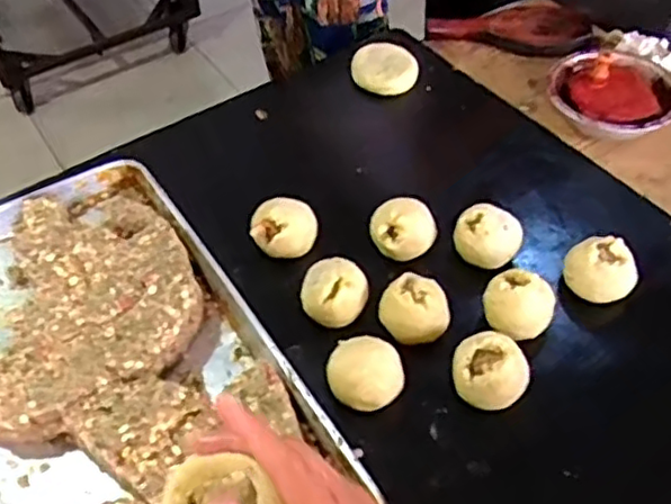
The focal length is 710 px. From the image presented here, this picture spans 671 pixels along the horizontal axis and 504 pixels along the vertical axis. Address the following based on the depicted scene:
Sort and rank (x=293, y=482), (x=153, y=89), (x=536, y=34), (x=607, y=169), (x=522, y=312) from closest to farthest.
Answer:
(x=293, y=482) → (x=522, y=312) → (x=607, y=169) → (x=536, y=34) → (x=153, y=89)

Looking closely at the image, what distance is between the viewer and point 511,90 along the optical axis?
111.5 cm

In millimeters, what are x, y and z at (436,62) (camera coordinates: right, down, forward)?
(163, -307, 1150)

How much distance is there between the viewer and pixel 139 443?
676mm

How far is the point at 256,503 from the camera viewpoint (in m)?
0.349

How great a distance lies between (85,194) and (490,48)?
26.73 inches

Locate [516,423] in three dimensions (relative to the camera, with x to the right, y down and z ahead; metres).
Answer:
(0.185, 0.176, 0.726)

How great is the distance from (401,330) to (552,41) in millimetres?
634

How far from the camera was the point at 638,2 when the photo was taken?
1152mm

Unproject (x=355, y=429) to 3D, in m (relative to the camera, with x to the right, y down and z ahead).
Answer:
(0.020, 0.184, 0.737)

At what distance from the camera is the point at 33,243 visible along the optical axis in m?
0.841

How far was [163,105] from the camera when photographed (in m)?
2.177

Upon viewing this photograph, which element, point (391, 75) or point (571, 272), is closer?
point (571, 272)

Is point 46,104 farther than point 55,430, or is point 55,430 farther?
point 46,104

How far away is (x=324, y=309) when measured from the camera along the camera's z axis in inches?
31.02

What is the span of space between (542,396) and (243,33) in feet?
6.081

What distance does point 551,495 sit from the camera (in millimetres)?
701

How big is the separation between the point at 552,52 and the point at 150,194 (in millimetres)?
689

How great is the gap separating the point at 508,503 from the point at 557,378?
0.142 meters

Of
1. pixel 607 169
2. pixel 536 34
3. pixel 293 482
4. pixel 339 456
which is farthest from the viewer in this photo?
pixel 536 34

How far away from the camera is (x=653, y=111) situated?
986mm

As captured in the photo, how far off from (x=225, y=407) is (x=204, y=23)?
7.179 ft
